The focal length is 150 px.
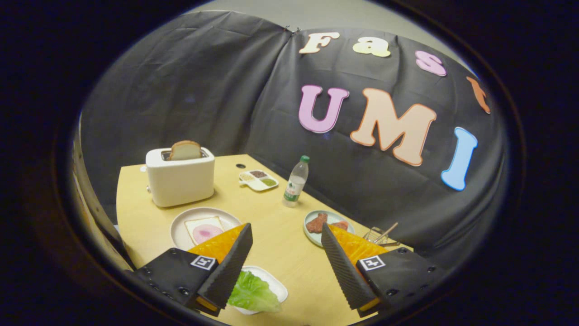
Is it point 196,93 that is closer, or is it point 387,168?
point 387,168

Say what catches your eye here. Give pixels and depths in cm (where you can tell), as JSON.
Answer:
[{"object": "small white tray", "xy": [277, 284]}, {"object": "sectioned dish", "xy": [258, 179], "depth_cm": 67.0}, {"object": "leafy greens", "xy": [252, 294]}, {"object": "bottle", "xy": [296, 182], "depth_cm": 52.4}, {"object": "table", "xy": [280, 244], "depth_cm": 37.9}, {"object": "white plate", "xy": [180, 232], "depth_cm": 26.3}]

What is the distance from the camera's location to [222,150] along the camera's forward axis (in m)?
0.971

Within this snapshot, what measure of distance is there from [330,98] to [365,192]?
55.8 cm

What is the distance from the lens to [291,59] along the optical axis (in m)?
0.749

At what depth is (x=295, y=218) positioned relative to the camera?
1.678ft

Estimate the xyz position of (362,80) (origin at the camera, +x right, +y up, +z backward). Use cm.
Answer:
(33.3, 49.5, -54.2)

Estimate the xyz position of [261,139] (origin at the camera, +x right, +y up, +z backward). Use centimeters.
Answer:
(-22.1, 23.3, -98.6)

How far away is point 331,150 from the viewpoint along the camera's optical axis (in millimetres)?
707

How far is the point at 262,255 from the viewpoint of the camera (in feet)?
1.067

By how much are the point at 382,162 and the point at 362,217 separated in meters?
0.317

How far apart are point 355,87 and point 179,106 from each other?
980mm

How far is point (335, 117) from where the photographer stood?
0.665 m

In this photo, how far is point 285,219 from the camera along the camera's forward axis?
49.2 cm

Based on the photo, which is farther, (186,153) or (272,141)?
(272,141)

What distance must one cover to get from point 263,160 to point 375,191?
0.734 meters

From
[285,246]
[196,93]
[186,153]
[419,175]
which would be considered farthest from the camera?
[196,93]

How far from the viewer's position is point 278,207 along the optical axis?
0.548 m
